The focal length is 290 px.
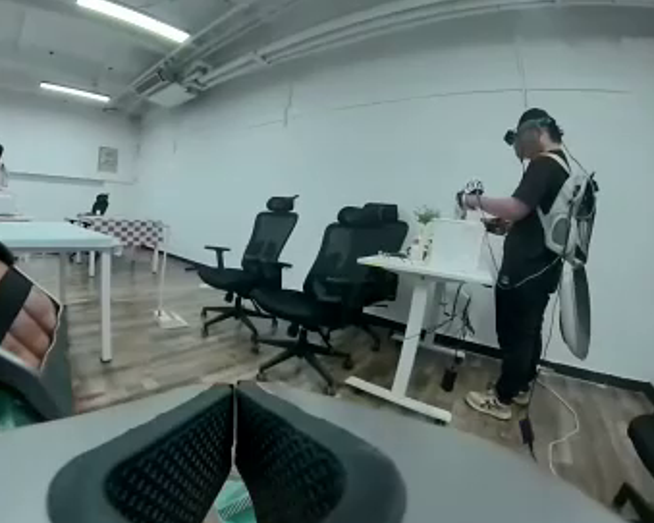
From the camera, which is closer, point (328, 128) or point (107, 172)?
point (328, 128)

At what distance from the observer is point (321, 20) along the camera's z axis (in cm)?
280.5

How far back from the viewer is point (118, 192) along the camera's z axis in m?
4.853

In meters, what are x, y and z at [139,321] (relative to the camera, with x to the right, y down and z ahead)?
(-1.475, 0.518, 1.995)

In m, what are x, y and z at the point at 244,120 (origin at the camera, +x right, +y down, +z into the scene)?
(-1.051, -1.932, 3.575)

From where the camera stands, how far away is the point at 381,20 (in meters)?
2.122

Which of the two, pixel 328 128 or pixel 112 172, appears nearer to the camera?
pixel 328 128

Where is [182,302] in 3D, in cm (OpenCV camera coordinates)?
(-140.3, 42.5, 261.1)

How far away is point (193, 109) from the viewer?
410.2cm

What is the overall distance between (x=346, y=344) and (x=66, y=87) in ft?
16.992

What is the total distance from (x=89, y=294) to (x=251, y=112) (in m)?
3.028

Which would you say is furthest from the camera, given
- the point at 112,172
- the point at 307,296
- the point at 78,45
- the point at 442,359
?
the point at 112,172

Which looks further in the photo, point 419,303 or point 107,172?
point 107,172

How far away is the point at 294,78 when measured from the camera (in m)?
3.141

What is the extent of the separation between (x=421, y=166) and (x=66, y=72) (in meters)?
5.441

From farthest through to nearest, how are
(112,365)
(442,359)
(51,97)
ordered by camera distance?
1. (51,97)
2. (442,359)
3. (112,365)

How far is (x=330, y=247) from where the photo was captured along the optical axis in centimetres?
209.4

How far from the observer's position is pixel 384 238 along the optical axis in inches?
78.25

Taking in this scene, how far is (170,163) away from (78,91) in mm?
2019

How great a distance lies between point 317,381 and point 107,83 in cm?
572.3

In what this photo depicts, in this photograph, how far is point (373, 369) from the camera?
6.475 feet

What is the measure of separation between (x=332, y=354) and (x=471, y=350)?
1.326m

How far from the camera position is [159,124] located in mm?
4690
